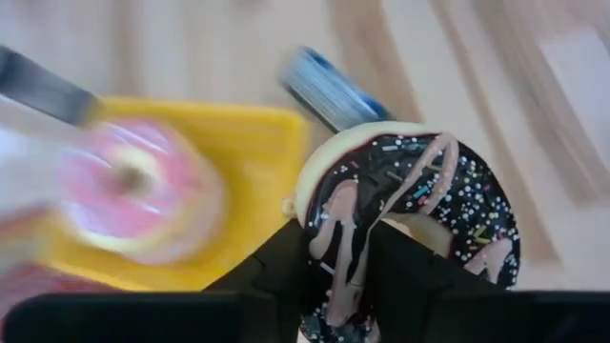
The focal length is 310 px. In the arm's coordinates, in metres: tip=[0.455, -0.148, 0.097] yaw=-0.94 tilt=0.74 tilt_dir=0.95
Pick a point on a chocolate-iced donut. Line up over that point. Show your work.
Chocolate-iced donut: pixel (395, 170)
Going straight down, the gripper lands at: (335, 228)
Gap right in the image ≈ 0.022 m
Gap up in the image ≈ 0.012 m
Image right, in the arm's axes = (cos(yaw), sin(yaw)) = (cos(-0.94), sin(-0.94)) = (0.590, -0.808)
Image up, in the arm's axes = (-sin(yaw), cos(yaw)) = (0.808, 0.590)
Move = gap right × image right + gap up × image up = 0.022 × (0.590, -0.808) + 0.012 × (0.808, 0.590) = (0.023, -0.011) m
Goal = tip + move = (0.455, -0.148) + (0.023, -0.011) = (0.478, -0.159) m
Distance to move = √(0.023² + (-0.011)²) = 0.025 m
Lined up before moving (within 0.02 m)? 0.025 ≥ 0.02, so no
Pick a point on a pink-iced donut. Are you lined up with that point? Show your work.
Pink-iced donut: pixel (143, 191)
Going straight down, the gripper lands at: (335, 228)
Gap right in the image ≈ -0.120 m
Gap up in the image ≈ 0.033 m
Image right, in the arm's axes = (cos(yaw), sin(yaw)) = (cos(-0.94), sin(-0.94)) = (0.590, -0.808)
Image up, in the arm's axes = (-sin(yaw), cos(yaw)) = (0.808, 0.590)
Move = gap right × image right + gap up × image up = -0.120 × (0.590, -0.808) + 0.033 × (0.808, 0.590) = (-0.044, 0.116) m
Goal = tip + move = (0.455, -0.148) + (-0.044, 0.116) = (0.411, -0.032) m
Distance to move = √((-0.044)² + 0.116²) = 0.124 m
Lined up (within 0.02 m)? 0.124 ≥ 0.02, so no
